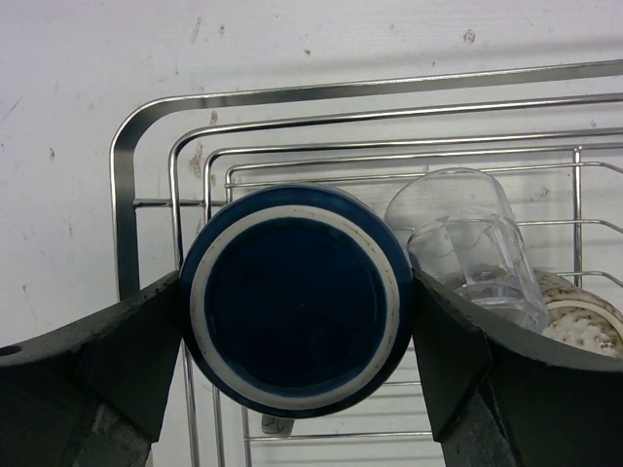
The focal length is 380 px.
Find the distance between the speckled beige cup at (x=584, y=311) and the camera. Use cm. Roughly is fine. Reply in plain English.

Approximately 17 cm.

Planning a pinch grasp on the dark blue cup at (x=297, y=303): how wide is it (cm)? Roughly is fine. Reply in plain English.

Probably around 8 cm.

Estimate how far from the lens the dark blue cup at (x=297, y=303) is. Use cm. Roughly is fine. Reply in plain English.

Estimated at 13 cm.

